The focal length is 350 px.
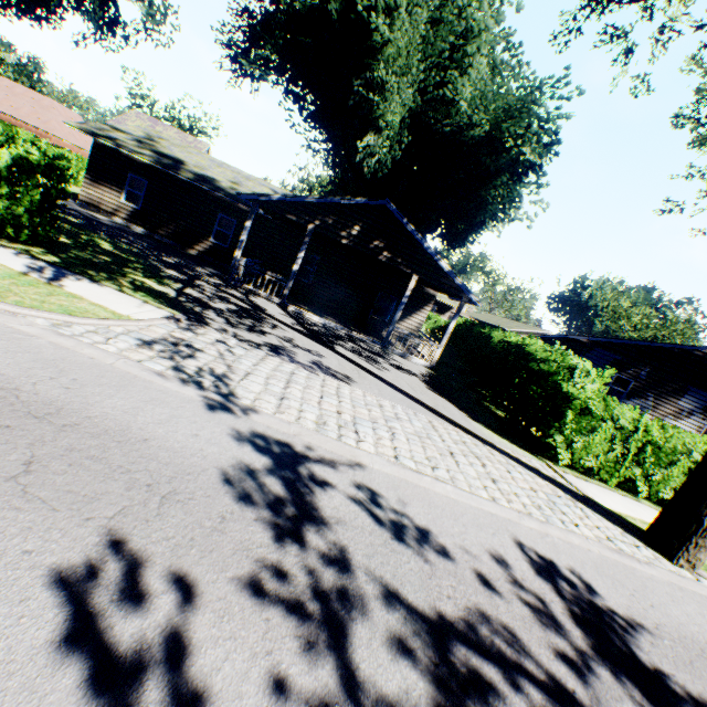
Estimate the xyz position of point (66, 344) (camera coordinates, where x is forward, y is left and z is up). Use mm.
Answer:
(4918, 3988, 131)

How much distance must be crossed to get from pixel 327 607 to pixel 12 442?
299 centimetres

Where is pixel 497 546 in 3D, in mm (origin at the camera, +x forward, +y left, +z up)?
(4664, -1902, -2543)

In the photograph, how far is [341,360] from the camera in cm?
1088

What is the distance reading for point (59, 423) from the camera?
3.45 m

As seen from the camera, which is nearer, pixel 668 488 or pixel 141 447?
pixel 141 447

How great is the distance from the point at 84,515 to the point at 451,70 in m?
30.8

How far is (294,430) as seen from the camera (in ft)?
17.4

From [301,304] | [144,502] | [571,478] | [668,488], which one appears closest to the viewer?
[144,502]

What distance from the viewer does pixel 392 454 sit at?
232 inches

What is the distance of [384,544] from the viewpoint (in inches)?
149

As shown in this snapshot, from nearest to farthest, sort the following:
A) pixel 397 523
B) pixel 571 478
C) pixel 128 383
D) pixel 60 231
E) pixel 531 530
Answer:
1. pixel 397 523
2. pixel 128 383
3. pixel 531 530
4. pixel 571 478
5. pixel 60 231

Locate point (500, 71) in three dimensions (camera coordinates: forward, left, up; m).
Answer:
(19.70, -8.22, 15.73)

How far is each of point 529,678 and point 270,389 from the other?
4.93 m

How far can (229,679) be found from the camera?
2.09m

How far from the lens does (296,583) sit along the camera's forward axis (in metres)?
2.89

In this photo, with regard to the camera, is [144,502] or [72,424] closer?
[144,502]

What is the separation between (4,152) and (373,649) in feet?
36.4

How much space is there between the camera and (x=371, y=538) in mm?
3783

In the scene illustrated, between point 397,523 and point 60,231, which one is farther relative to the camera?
point 60,231

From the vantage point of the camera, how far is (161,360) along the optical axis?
5641 millimetres

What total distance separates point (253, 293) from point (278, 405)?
1095 cm

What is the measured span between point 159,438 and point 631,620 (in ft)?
19.8
